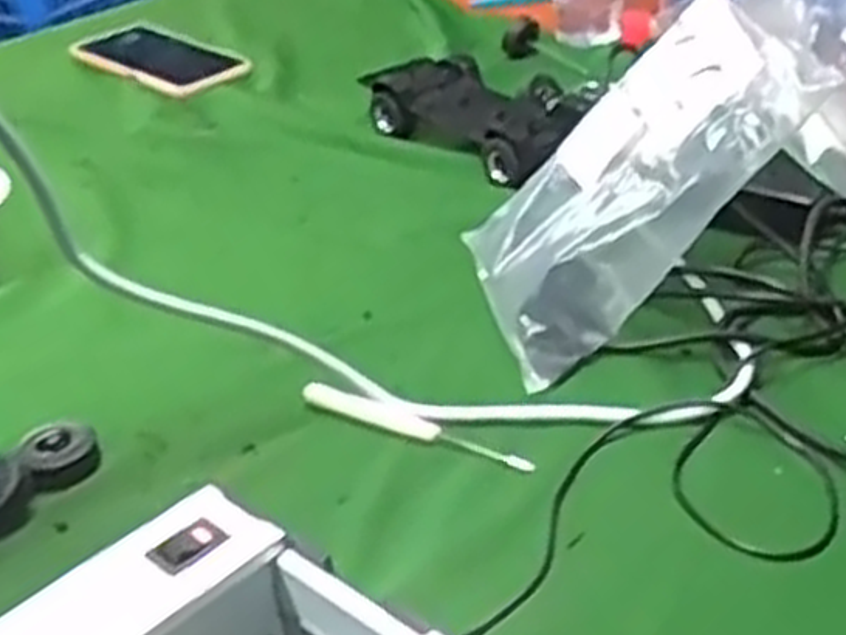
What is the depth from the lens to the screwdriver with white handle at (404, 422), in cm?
61.6
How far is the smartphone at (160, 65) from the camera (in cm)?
105.5
